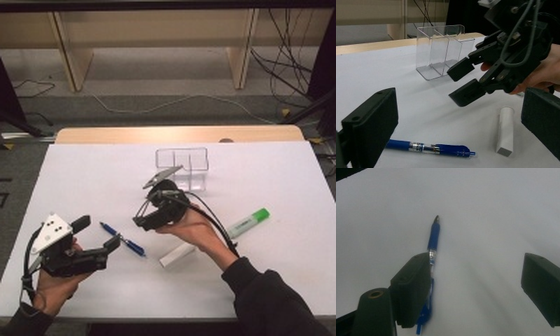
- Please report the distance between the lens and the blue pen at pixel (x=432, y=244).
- about 19.5 cm
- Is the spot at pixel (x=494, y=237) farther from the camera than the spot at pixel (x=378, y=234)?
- nope
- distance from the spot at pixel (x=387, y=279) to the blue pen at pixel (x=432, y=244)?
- about 7.0 cm
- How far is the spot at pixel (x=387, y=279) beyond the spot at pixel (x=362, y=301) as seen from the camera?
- about 13.1 cm
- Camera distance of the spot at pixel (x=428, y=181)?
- about 26.1 cm
